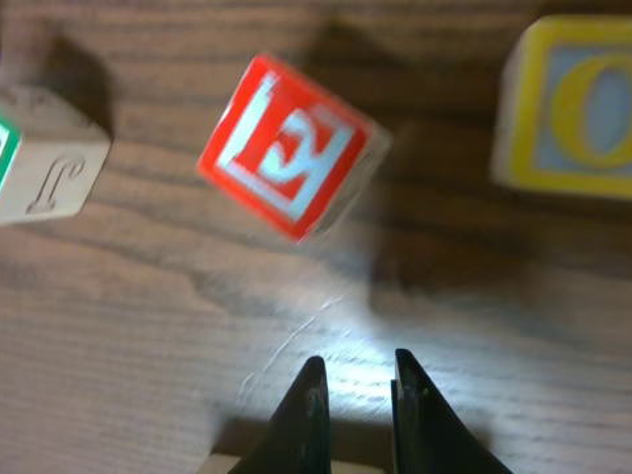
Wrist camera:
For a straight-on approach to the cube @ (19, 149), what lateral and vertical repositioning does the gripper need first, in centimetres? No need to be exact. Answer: The move is 8 cm to the left and 5 cm up.
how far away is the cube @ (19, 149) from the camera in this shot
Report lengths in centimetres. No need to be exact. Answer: Looks like 11 cm.
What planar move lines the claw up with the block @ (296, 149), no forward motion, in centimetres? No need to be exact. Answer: It needs 1 cm to the left and 5 cm up.
